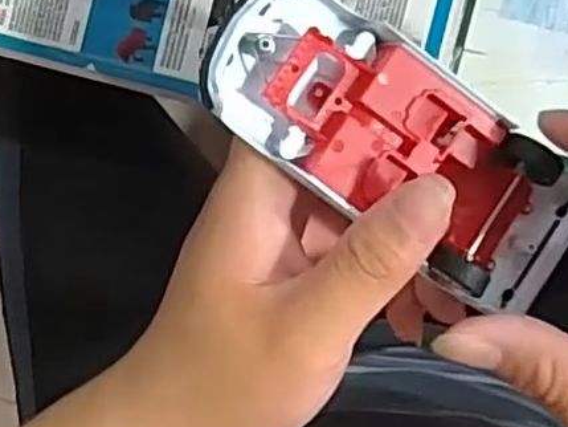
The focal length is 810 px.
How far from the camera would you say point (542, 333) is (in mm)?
232

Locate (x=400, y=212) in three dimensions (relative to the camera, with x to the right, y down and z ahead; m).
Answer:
(0.033, -0.001, 0.232)

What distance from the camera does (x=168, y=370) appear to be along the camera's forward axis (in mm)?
255

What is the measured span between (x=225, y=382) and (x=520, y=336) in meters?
0.085

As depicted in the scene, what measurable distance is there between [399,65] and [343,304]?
0.073 metres

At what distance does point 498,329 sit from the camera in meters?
0.234

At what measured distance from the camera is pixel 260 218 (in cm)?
24.9

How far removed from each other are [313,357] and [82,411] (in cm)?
9.0

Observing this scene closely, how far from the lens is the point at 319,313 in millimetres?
235

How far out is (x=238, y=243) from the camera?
0.247m

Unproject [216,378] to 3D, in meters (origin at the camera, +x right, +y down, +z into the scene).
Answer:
(-0.020, 0.048, 0.245)

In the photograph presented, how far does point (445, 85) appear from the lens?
24.5cm

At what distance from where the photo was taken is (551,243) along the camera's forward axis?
10.72 inches

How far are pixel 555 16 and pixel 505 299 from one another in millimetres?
132

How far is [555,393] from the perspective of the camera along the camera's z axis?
0.228 m

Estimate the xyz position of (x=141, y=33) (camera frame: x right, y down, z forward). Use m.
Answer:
(-0.061, -0.077, 0.337)

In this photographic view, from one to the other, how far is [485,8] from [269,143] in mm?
136
